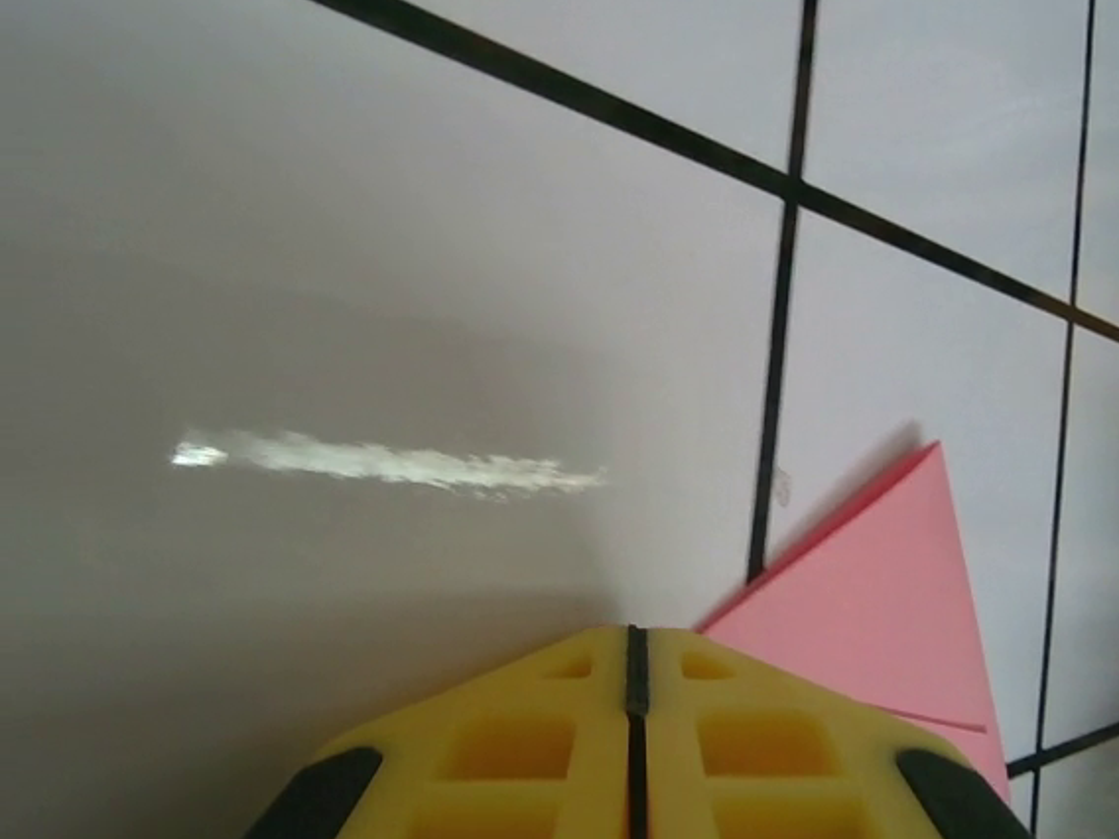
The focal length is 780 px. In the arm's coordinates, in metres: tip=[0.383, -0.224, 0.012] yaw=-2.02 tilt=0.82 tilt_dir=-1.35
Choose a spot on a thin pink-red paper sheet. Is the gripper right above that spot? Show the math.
Thin pink-red paper sheet: pixel (863, 611)
Spot straight below the gripper: (618, 656)
Error right in the picture ≈ 0.050 m
Error up in the picture ≈ -0.003 m
Picture right, in the arm's axes = (cos(yaw), sin(yaw)) = (cos(-2.02), sin(-2.02)) = (-0.434, -0.901)
Picture up, in the arm's axes = (-sin(yaw), cos(yaw)) = (0.901, -0.434)
Move = error right × picture right + error up × picture up = 0.050 × (-0.434, -0.901) + (-0.003) × (0.901, -0.434) = (-0.024, -0.044) m
Target = tip + move = (0.383, -0.224) + (-0.024, -0.044) = (0.359, -0.268) m
Distance to move = √((-0.024)² + (-0.044)²) = 0.050 m
Lined up (within 0.02 m)? 0.050 ≥ 0.02, so no
